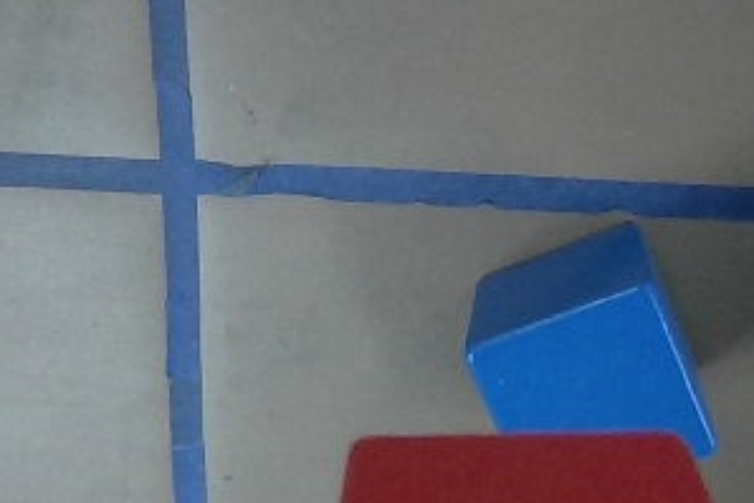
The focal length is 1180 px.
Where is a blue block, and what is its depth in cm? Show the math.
Position in the image: (578, 347)
Opposite edges: (490, 405), (682, 333)
Size in the image = sqrt((682 - 490)^2 + (405 - 333)^2) = 205 px
Actual size ≈ 4.9 cm
Distance from the camera = focal length * actual size / size in the image = 1180 * 4.9 / 205 = 28.2 cm
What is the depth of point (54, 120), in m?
0.327
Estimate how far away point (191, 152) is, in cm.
32.6
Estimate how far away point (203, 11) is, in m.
0.313
